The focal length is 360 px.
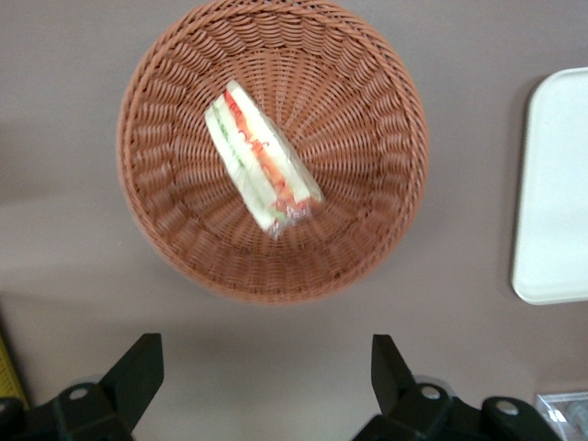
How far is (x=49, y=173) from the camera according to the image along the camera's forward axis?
391 millimetres

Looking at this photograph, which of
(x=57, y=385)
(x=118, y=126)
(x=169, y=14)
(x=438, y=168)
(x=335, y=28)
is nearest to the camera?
(x=335, y=28)

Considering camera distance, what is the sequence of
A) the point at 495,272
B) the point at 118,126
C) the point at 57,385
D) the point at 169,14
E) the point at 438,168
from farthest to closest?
1. the point at 57,385
2. the point at 495,272
3. the point at 438,168
4. the point at 169,14
5. the point at 118,126

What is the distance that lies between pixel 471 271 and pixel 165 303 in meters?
0.378

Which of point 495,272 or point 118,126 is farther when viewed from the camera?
point 495,272

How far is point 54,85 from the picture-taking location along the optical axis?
0.363m

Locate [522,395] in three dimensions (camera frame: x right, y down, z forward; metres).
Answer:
(0.313, 0.236, 0.490)

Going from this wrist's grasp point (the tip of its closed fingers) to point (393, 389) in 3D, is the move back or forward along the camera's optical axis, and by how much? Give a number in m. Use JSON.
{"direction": "back", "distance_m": 0.049}

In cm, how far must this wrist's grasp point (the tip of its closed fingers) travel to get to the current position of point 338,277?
21.6

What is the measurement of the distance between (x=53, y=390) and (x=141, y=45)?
459mm

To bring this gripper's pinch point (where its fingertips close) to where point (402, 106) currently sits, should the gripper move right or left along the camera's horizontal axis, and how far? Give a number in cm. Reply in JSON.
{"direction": "right", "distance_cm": 10.8}

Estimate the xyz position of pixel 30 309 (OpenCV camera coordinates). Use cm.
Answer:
(-33.3, 10.5, 44.3)

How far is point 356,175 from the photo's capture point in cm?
37.9

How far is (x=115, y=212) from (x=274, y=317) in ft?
0.742

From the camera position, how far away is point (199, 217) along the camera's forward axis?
397 mm

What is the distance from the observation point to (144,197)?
0.352 meters

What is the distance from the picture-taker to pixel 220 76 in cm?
35.3

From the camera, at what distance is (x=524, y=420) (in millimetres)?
90

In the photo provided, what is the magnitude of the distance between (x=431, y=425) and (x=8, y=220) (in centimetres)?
48.7

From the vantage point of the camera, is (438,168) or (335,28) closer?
(335,28)

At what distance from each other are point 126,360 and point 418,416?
9.6 centimetres

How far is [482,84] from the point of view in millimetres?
366

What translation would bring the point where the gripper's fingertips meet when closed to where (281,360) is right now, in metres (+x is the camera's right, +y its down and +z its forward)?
(-0.008, 0.127, 0.307)

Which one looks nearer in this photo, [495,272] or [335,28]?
[335,28]

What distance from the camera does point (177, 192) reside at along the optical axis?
0.386 meters

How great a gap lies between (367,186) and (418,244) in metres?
0.100

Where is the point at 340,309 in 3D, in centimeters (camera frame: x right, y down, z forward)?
(5.5, 10.5, 44.7)
